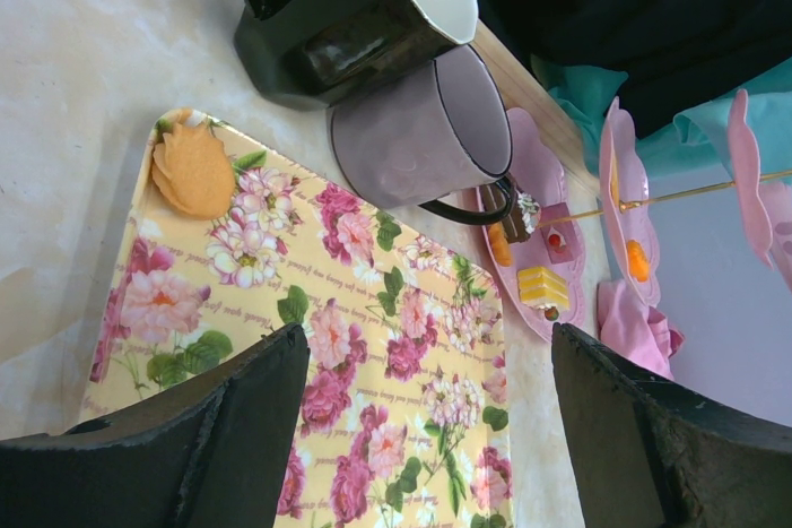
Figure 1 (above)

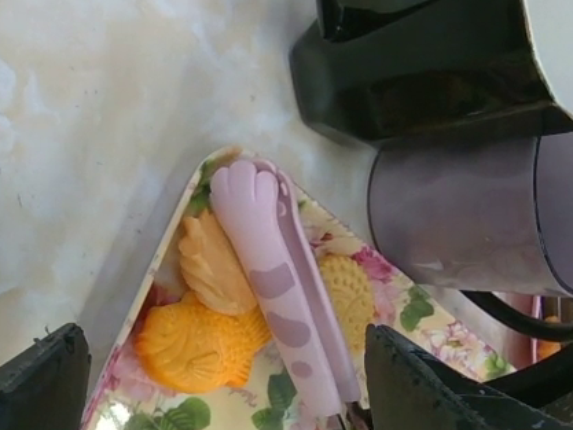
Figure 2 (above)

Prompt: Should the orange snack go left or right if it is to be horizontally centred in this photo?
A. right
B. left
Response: A.

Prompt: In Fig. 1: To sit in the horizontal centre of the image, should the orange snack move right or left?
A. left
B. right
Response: A.

